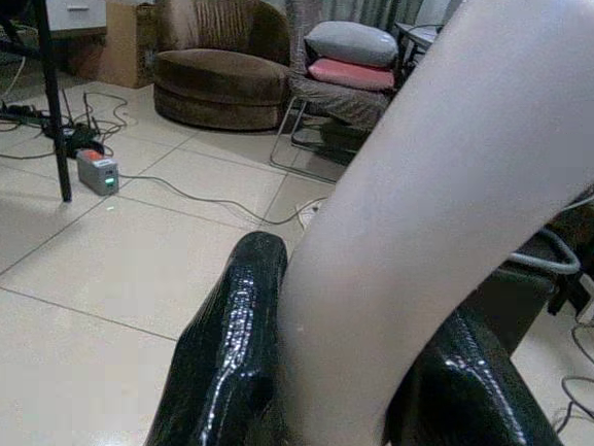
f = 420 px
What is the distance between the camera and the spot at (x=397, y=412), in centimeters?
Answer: Somewhere near 6.5 centimeters.
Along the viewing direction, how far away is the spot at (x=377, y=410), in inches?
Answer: It's about 2.6 inches away.
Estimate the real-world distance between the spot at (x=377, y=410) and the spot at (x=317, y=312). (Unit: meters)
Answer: roughly 0.019 meters
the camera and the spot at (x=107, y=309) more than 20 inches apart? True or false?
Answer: True.
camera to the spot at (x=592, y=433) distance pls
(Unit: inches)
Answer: The spot at (x=592, y=433) sits about 34.9 inches away.
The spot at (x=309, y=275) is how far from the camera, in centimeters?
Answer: Maybe 6.3 centimeters.
